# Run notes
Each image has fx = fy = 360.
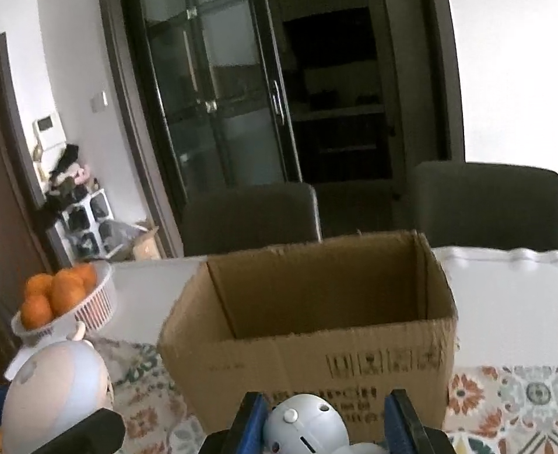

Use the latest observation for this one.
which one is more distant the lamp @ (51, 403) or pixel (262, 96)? Looks like pixel (262, 96).
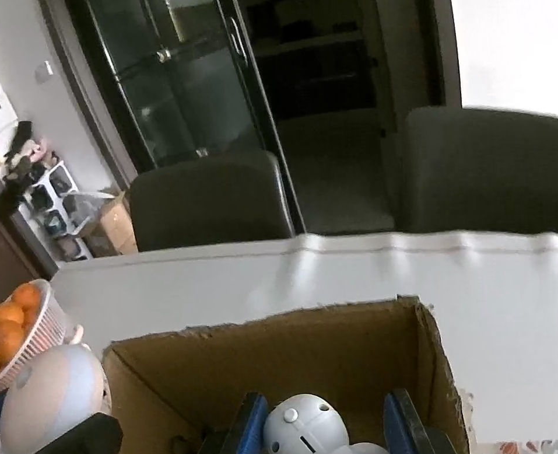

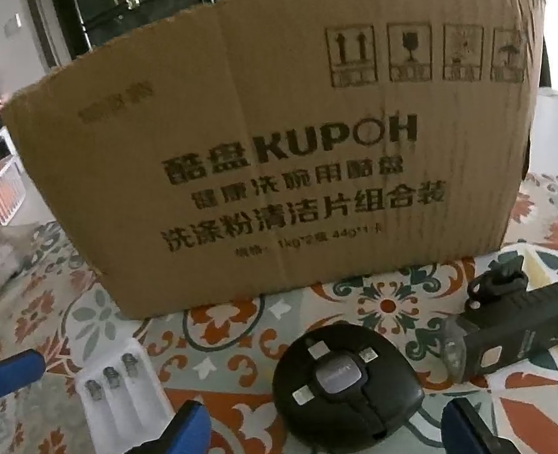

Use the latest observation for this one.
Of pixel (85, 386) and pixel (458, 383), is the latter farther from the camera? Nope.
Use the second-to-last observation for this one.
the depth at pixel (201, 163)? It's 64.1 cm away.
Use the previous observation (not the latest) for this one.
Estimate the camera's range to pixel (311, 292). 44.7 cm, roughly.
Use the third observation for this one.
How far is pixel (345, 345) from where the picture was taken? Close to 13.4 cm.
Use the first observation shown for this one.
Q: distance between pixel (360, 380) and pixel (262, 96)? approx 152.9 cm
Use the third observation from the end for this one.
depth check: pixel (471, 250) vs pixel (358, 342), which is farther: Pixel (471, 250) sits farther back.
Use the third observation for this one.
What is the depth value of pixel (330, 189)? 15.5 cm or so.
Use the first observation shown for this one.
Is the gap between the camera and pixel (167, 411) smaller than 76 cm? Yep.
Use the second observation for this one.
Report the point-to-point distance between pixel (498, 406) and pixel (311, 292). That's roughly 26.2 cm.
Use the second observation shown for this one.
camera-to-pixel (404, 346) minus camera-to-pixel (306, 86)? Roughly -266.1 cm.
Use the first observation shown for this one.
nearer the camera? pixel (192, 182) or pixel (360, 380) Pixel (360, 380) is closest.
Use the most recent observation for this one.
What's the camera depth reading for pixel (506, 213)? The depth is 16.4 cm.
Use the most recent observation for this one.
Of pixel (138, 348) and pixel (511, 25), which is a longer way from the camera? Pixel (138, 348) is more distant.
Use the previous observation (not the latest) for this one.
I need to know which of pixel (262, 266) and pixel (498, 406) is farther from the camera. Pixel (262, 266) is the farther one.
